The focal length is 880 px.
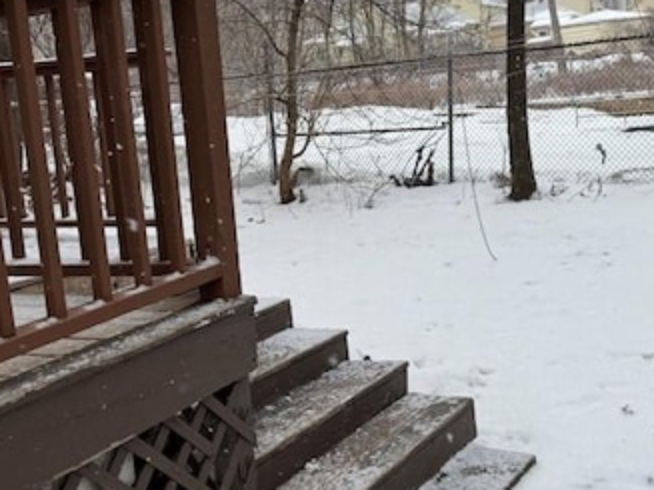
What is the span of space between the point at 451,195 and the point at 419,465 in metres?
6.40

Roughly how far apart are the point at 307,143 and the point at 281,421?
670 centimetres

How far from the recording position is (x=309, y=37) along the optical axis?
1027cm

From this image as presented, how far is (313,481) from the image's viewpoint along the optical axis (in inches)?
113

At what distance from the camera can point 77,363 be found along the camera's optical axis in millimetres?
1949

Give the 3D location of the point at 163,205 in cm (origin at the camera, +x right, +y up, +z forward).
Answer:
(-43, 11, 230)

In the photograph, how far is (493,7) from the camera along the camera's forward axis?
1858 inches

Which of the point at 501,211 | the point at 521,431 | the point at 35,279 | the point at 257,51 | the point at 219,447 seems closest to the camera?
the point at 219,447

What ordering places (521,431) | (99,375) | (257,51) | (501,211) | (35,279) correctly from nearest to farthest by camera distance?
1. (99,375)
2. (35,279)
3. (521,431)
4. (501,211)
5. (257,51)

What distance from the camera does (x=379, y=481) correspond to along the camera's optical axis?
9.40 feet

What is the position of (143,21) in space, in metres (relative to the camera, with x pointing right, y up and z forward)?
(-0.47, 0.57, 2.22)

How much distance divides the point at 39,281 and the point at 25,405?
135cm

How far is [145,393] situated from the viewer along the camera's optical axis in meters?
2.12

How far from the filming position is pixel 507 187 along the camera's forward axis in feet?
30.6

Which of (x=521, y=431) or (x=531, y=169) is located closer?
(x=521, y=431)

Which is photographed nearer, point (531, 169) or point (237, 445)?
point (237, 445)

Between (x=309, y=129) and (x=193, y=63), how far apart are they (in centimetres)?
724

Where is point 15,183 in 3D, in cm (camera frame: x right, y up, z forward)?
(-107, 21, 297)

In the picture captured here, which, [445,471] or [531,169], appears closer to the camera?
[445,471]

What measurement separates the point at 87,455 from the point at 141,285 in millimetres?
428

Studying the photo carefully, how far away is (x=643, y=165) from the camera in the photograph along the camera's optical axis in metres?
10.2

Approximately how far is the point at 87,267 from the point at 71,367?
46 cm

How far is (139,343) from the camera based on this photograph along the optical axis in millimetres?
2109
